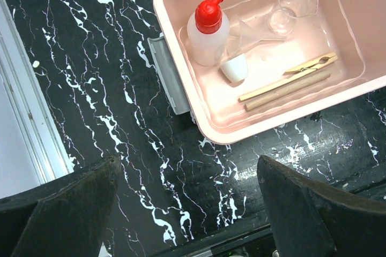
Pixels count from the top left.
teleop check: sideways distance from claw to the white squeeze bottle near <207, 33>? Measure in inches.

0.9 inches right

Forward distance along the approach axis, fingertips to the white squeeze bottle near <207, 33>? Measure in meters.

Around 0.207 meters

